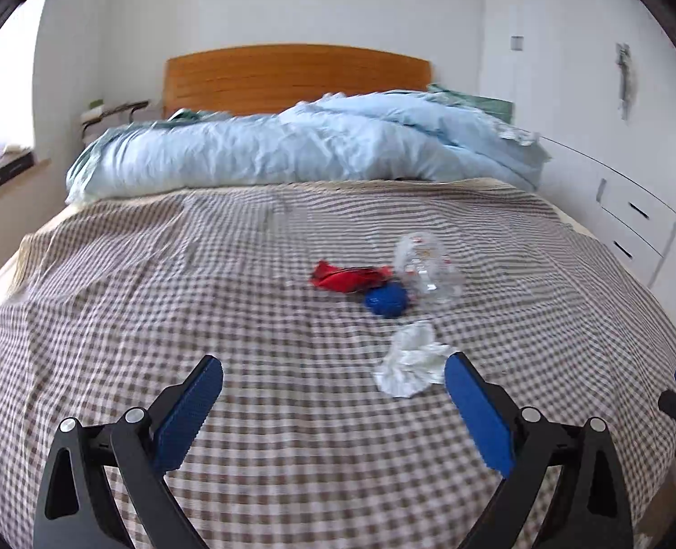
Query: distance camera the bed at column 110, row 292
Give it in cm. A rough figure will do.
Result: 26 cm.
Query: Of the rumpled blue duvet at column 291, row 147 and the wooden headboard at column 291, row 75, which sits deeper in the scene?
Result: The wooden headboard.
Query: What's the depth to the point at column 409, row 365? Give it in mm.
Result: 233 mm.
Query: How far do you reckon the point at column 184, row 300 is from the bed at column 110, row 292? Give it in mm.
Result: 118 mm.
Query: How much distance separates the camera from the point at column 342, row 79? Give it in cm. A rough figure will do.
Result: 141 cm.
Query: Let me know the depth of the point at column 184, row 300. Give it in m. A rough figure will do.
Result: 0.27 m.
